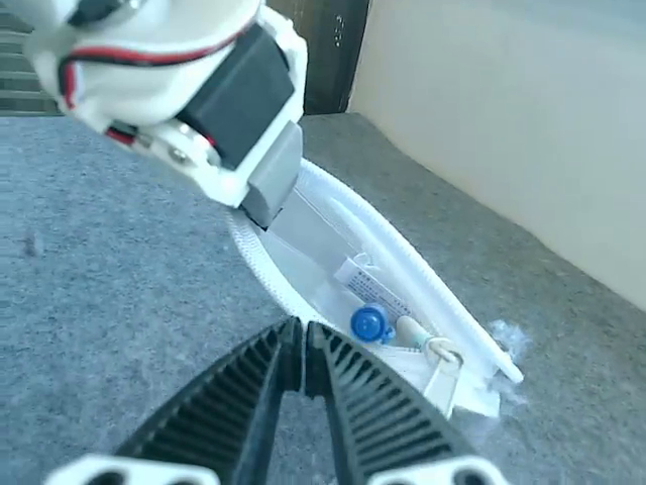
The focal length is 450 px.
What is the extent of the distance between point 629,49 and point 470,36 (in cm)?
18.7

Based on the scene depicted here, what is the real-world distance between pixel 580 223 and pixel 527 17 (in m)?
0.23

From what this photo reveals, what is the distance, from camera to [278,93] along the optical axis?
0.14 meters

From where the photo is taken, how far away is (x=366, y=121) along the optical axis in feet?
2.40

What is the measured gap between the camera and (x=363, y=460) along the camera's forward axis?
0.08m

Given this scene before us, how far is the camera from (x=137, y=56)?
10.5 cm

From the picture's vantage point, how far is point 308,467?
236 millimetres

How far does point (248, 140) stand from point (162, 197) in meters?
0.31

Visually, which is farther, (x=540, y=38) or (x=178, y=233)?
(x=540, y=38)

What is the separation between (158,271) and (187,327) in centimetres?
6.0

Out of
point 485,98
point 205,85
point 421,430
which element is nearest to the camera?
point 421,430

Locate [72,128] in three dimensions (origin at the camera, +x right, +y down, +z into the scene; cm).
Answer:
(-27.5, -11.9, 47.7)

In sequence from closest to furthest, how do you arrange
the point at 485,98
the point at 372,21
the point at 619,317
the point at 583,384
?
the point at 583,384, the point at 619,317, the point at 485,98, the point at 372,21

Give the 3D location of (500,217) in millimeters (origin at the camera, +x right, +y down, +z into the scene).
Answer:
(199, -31, 552)

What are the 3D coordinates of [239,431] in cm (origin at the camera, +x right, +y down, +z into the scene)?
(-1.8, 3.6, 8.7)

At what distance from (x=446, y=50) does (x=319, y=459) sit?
519mm

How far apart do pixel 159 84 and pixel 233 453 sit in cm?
8.2

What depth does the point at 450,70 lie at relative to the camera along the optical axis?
585mm

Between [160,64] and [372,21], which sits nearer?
[160,64]

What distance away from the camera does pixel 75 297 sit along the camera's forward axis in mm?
288

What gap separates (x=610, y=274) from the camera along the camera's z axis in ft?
1.54

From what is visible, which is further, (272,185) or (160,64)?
(272,185)

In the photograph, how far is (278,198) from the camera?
15.8cm
